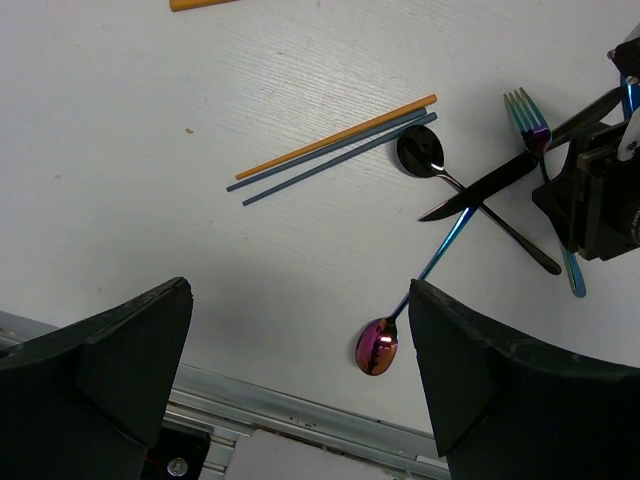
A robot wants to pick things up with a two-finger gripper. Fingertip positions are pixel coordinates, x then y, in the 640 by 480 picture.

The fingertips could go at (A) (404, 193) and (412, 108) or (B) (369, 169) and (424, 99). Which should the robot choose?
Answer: A

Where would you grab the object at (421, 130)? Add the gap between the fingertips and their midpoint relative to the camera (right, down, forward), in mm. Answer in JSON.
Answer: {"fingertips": [[413, 188], [423, 114]], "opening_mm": 65, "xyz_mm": [94, -81, 347]}

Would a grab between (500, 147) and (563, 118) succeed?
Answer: Yes

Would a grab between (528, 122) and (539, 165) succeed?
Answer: No

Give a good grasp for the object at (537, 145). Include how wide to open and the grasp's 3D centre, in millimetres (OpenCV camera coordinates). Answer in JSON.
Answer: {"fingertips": [[510, 142], [553, 125]], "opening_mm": 43, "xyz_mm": [198, -99, 352]}

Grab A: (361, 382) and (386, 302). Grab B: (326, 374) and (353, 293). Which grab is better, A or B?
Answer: A

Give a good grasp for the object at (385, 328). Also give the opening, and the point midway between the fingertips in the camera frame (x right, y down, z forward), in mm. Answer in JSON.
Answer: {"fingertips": [[345, 336], [402, 348]], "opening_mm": 57, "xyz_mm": [59, 94, 372]}

